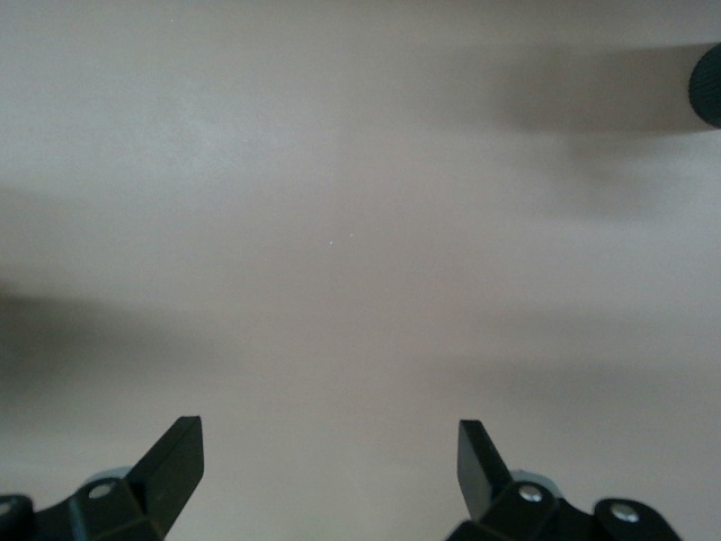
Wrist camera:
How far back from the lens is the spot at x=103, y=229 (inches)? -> 22.4 inches
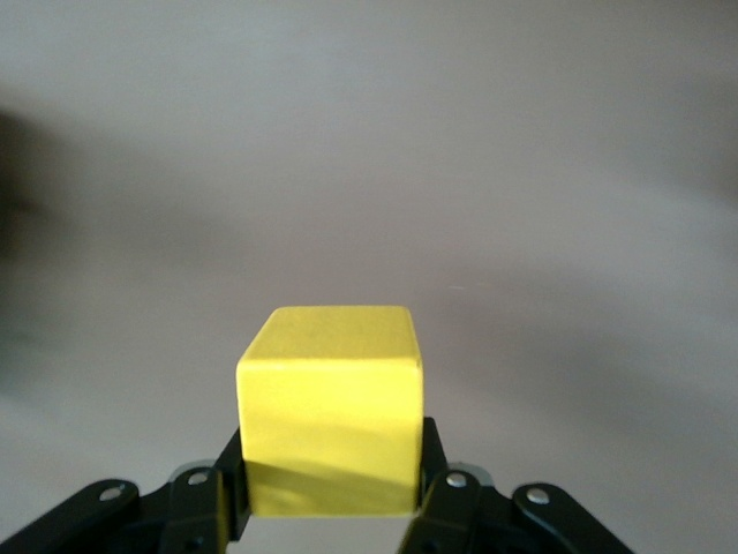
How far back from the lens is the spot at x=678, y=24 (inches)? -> 14.3 inches
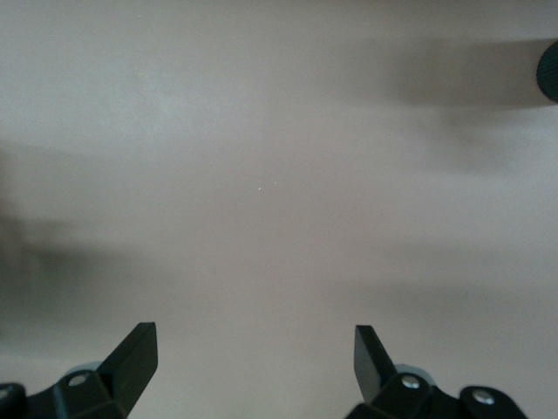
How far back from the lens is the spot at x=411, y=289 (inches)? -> 22.1 inches
